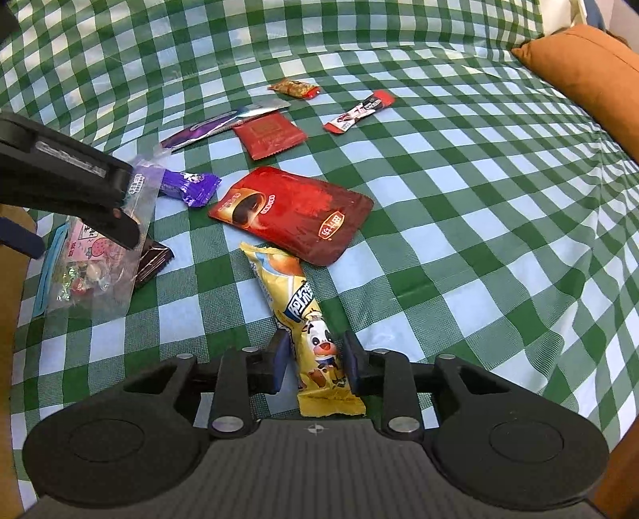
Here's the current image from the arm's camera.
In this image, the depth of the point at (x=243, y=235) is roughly 21 cm.
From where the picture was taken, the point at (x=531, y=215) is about 21 cm away.
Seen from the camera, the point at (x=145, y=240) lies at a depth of 19 cm.
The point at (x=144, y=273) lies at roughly 18 cm from the camera.
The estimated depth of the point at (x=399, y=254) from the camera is 19 cm.
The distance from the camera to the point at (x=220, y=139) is 28 cm.
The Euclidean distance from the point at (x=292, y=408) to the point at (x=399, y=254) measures 12 cm.
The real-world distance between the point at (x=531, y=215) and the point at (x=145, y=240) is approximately 32 cm.
